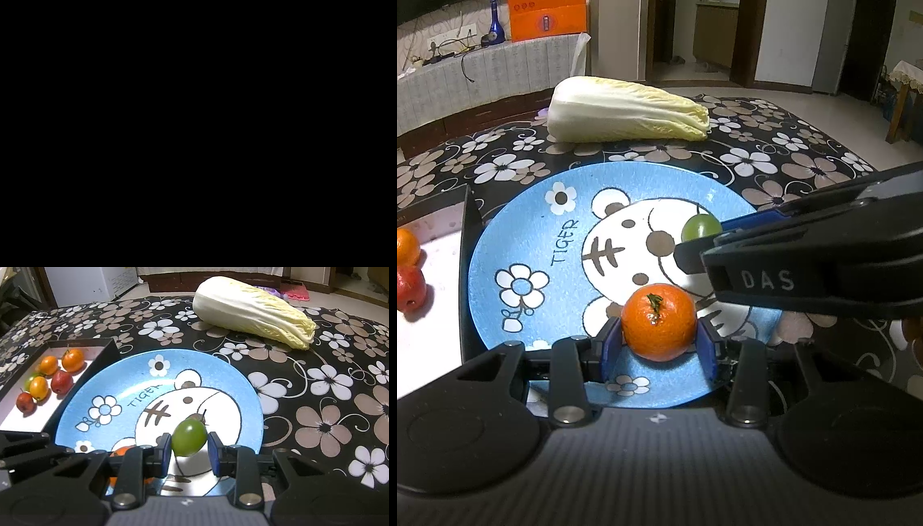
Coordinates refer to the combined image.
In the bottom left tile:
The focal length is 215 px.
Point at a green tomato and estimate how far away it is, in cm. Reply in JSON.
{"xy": [189, 441], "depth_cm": 13.9}
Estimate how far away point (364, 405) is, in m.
0.206
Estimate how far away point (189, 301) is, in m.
0.463
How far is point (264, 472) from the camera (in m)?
0.086
